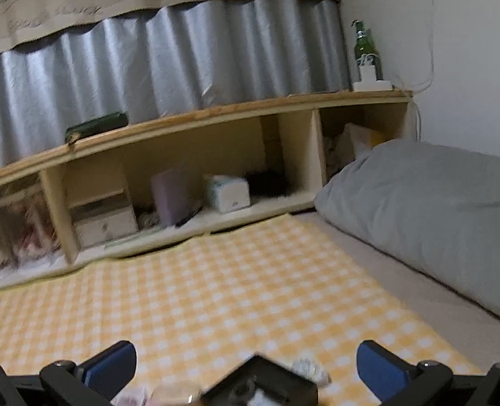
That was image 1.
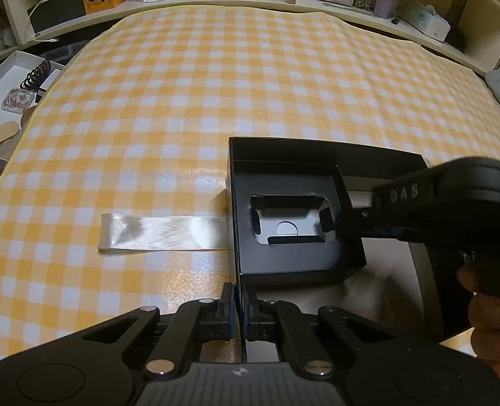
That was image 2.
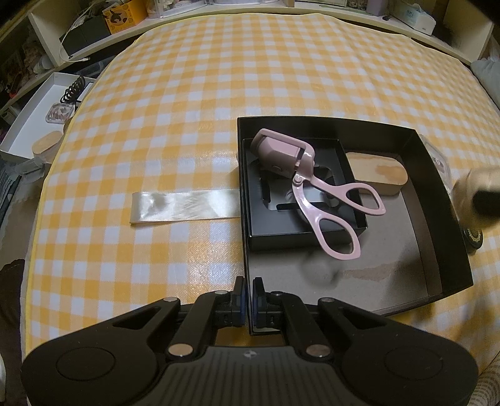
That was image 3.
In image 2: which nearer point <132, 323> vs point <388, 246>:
Point <132, 323>
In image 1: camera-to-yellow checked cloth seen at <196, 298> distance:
61.3 cm
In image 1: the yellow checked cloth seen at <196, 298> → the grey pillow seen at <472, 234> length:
51.7 cm
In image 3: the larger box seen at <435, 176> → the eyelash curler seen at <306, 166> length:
15.0 cm
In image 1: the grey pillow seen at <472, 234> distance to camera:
50.5 cm
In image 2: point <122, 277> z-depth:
20.7 cm
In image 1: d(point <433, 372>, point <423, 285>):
55.8 cm
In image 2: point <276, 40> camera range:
41.6 cm
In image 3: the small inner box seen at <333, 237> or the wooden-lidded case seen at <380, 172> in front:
The small inner box
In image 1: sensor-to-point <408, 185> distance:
69.4 cm
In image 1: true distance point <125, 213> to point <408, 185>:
71.5 cm
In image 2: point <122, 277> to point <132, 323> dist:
14.4 cm
